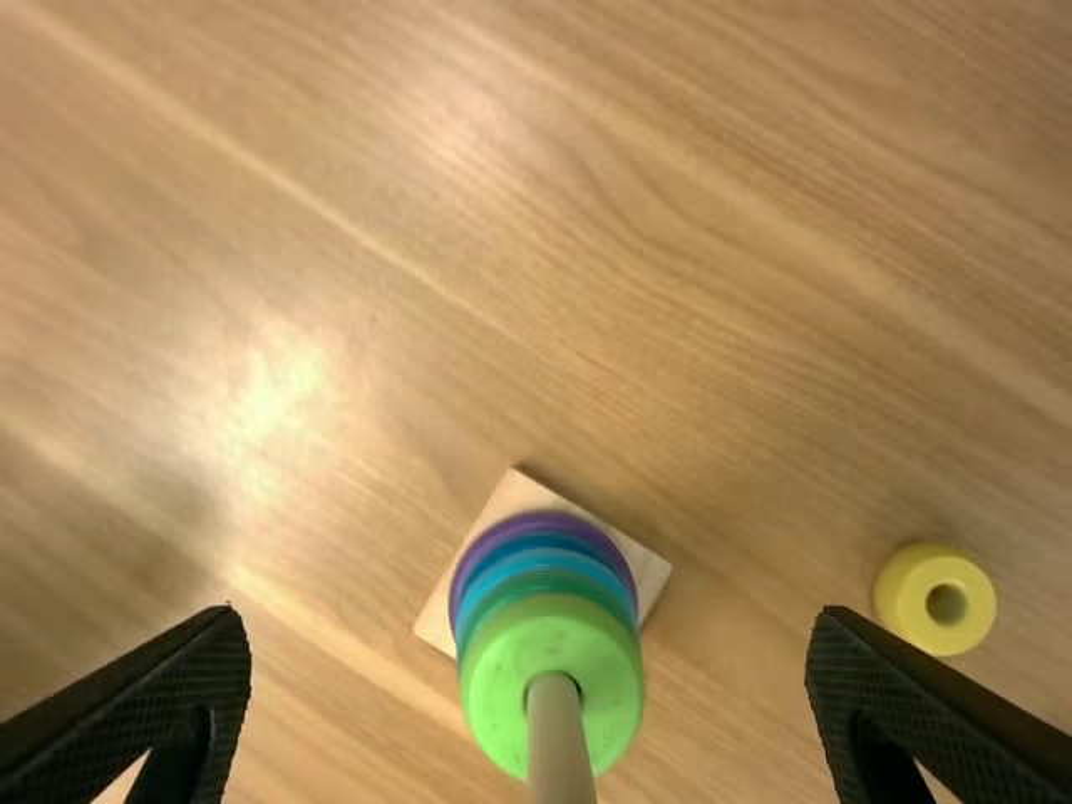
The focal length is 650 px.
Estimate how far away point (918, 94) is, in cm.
29.8
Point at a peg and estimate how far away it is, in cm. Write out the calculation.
Position in the image: (556, 737)
Edges: (530, 746), (583, 736)
Apparent span = sqrt((583 - 530)^2 + (746 - 736)^2) = 54 px
Real span ≈ 1.2 cm
Distance = focal length * real span / apparent span = 650 * 1.2 / 54 = 14.4 cm
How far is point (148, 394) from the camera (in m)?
0.300
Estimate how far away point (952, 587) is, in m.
0.284
